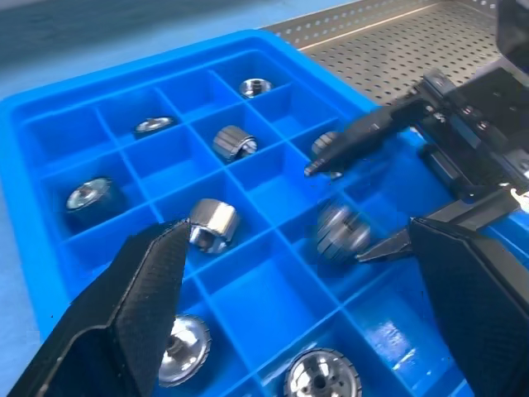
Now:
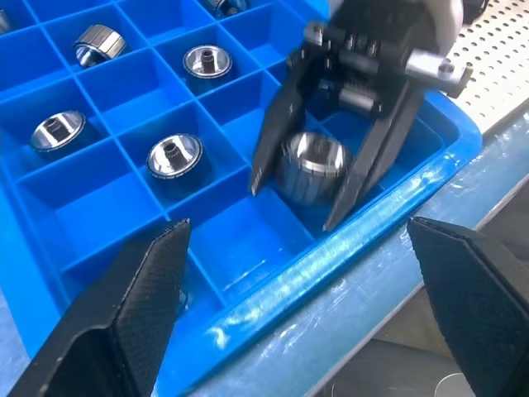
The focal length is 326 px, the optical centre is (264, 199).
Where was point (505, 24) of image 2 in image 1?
out of view
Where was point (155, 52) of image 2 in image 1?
[278, 237]
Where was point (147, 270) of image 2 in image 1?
on the gripper
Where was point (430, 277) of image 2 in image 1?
on the gripper
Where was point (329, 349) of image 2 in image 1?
out of view
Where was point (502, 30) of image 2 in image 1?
out of view
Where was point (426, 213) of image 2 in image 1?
out of view
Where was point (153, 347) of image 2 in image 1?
on the gripper
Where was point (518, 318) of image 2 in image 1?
on the gripper
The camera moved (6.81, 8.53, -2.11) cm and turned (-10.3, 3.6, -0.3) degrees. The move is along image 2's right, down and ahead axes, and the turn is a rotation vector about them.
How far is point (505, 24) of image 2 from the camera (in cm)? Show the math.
In image 1: out of view, so can't triangulate
Estimated depth ≈ 33.6 cm
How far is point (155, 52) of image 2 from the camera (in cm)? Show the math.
In image 1: (278, 237)
Lens distortion: small
Corrected for the turn = (278, 237) rotated by (10.3, -3.6, 0.3) degrees = (257, 178)
Disparity in y = 178 - 52 = 126 px
Pixels from centre = 178 - 199 = -21 px
Depth = (focal length · move down - pixels from centre · move ahead) / disparity = (326 · 8.53 - (-21) · (-2.11)) / 126 = (2780.78 - 44.31) / 126 = 2736.47 / 126 = 21.7 cm
